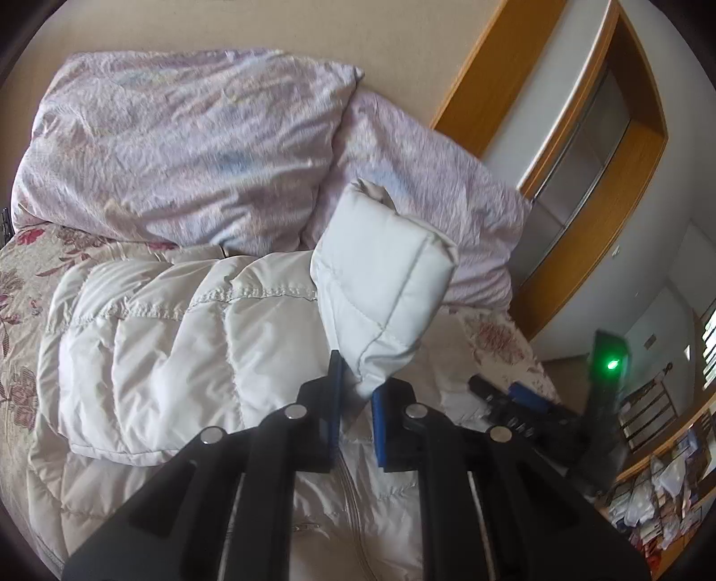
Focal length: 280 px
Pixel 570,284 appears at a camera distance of 50 inches.
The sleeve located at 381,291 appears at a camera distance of 4 inches.
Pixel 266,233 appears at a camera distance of 15 inches.
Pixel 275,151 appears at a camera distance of 14 inches.
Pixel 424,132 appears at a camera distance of 17 inches.
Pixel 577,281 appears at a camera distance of 48 inches.
